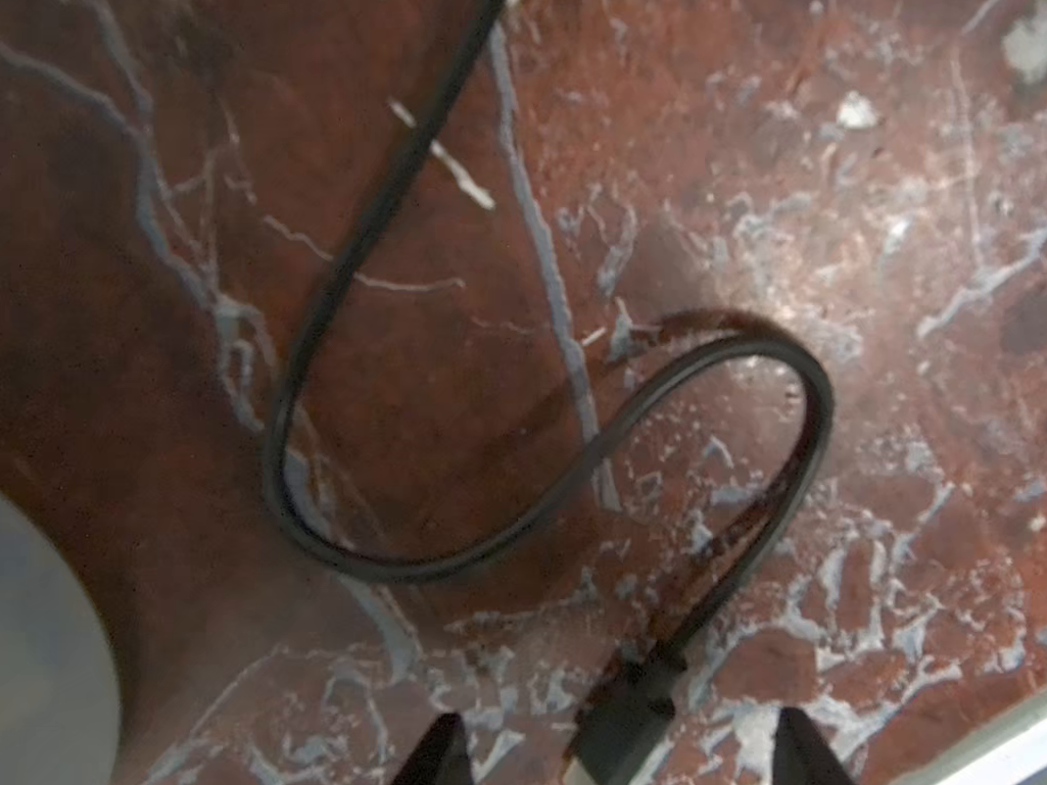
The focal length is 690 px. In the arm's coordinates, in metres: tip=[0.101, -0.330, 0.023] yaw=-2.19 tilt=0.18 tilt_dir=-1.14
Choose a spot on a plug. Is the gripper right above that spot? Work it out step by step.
Plug: at (631, 713)
Spot straight below the gripper: (604, 689)
Gap right in the image ≈ 0.004 m
Gap up in the image ≈ -0.002 m
Image right, in the arm's axes = (cos(yaw), sin(yaw)) = (cos(-2.19), sin(-2.19)) = (-0.580, -0.814)
Image up, in the arm's axes = (-sin(yaw), cos(yaw)) = (0.814, -0.580)
Move = gap right × image right + gap up × image up = 0.004 × (-0.580, -0.814) + (-0.002) × (0.814, -0.580) = (-0.004, -0.002) m
Goal = tip + move = (0.101, -0.330) + (-0.004, -0.002) = (0.097, -0.332) m
Distance to move = √((-0.004)² + (-0.002)²) = 0.004 m
Lined up (within 0.02 m)? 0.004 < 0.02, so yes
